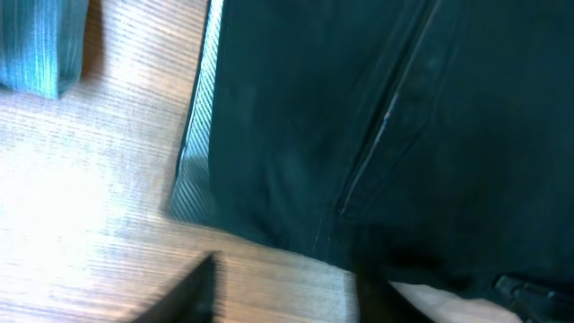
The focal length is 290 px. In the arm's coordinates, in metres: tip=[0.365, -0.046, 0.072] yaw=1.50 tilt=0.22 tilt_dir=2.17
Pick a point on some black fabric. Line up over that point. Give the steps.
Black fabric: at (391, 140)
Spot straight below the gripper: (262, 177)
Gap right in the picture ~ 0.079 m
Gap up in the picture ~ 0.020 m
Picture right, in the arm's axes = (cos(yaw), sin(yaw)) = (cos(1.50), sin(1.50)) = (0.071, 0.997)
Picture up, in the arm's axes = (-sin(yaw), cos(yaw)) = (-0.997, 0.071)
Move = gap right * picture right + gap up * picture up = 0.079 * (0.071, 0.997) + 0.020 * (-0.997, 0.071) = (-0.014, 0.080) m
New position = tip + move = (0.365, -0.046) + (-0.014, 0.080) = (0.351, 0.034) m
Distance to move = sqrt((-0.014)**2 + 0.080**2) = 0.081 m
Lined up to begin with (within 0.02 m)? 0.081 >= 0.02, so no
